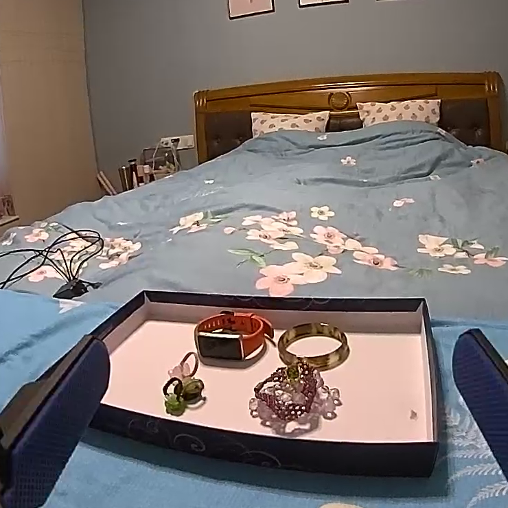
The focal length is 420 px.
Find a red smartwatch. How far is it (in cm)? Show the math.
Pixel: (232, 340)
Opposite edges: (193, 337), (270, 337)
Size in the image = 270 - 193 = 77 px
Physical size ≈ 7.0 cm
Distance = focal length * physical size / size in the image = 420 * 7.0 / 77 = 38.2 cm
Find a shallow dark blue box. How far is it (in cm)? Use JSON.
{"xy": [249, 454], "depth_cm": 23.7}
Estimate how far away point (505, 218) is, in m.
0.966
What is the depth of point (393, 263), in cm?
75.6
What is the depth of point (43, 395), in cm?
7.9
